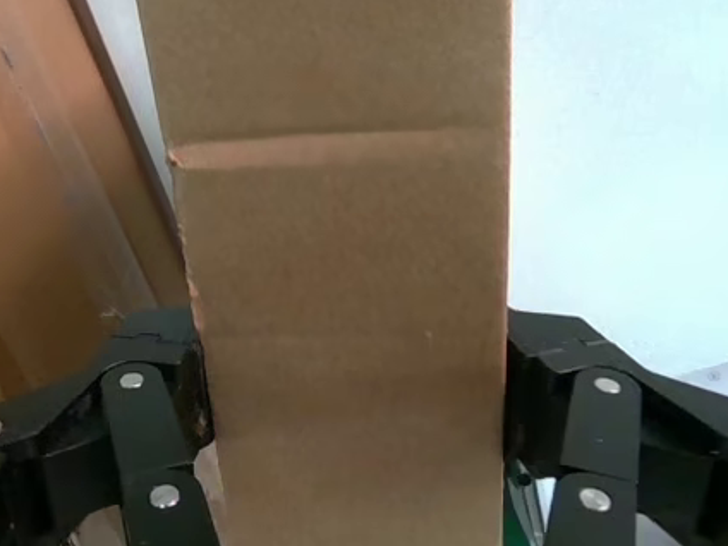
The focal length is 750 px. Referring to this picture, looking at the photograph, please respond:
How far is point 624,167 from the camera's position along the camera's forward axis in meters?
0.400

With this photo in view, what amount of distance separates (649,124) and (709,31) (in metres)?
0.049

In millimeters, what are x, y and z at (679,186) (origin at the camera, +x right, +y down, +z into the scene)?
(164, -46, 411)

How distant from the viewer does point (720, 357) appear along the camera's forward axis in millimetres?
473

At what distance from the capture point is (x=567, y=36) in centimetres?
36.2

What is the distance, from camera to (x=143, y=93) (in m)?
0.343

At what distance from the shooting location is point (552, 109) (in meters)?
0.379

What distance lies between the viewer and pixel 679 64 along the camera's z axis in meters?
0.376

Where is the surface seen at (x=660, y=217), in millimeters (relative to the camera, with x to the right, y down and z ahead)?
(157, -30, 419)

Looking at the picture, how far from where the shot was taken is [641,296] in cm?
44.5

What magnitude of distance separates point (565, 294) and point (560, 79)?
0.413 ft

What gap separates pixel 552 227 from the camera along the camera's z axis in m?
0.414
